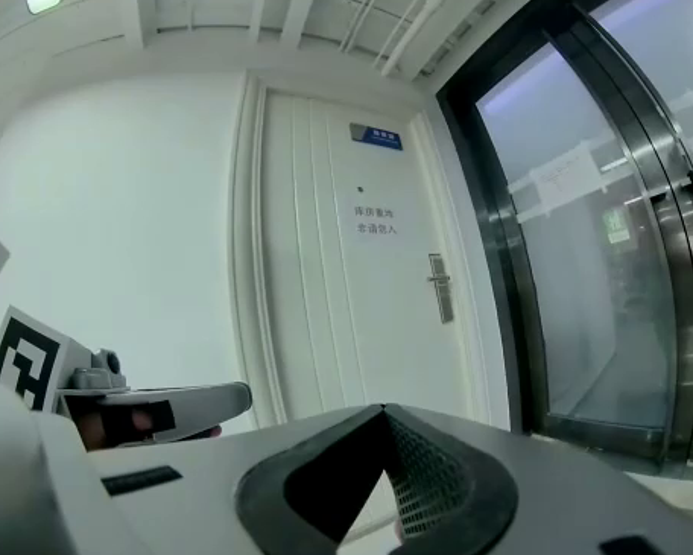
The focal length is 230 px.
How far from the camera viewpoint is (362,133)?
105.9 cm

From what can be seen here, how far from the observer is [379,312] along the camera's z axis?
0.892 metres

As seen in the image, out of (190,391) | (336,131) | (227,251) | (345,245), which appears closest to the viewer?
(190,391)

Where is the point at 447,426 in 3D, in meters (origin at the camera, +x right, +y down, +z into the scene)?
(0.042, 0.065, 0.081)

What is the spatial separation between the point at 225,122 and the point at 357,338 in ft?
3.312

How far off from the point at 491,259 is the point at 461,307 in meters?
0.385

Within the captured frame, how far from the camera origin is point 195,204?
0.715 metres

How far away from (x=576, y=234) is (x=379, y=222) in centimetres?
93.4

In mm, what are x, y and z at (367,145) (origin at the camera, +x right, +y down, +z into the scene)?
(85, -655, 1053)

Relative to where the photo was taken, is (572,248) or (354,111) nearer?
(572,248)

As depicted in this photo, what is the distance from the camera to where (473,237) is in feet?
3.640

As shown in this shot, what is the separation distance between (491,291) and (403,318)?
1.889 ft

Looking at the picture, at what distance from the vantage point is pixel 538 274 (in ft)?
3.066

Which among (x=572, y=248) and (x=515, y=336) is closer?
(x=572, y=248)

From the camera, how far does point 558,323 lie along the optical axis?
0.832 metres

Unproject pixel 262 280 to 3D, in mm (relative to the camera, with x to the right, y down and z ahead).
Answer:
(-280, 8, 754)

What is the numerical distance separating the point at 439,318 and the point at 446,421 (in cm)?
98.2

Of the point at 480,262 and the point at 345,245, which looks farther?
the point at 480,262

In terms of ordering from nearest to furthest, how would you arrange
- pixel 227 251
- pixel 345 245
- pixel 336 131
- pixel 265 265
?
pixel 227 251
pixel 265 265
pixel 345 245
pixel 336 131

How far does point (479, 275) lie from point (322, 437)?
47.73 inches

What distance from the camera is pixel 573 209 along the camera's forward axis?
2.401 feet

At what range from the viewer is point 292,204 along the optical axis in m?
0.875

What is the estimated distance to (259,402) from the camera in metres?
0.640
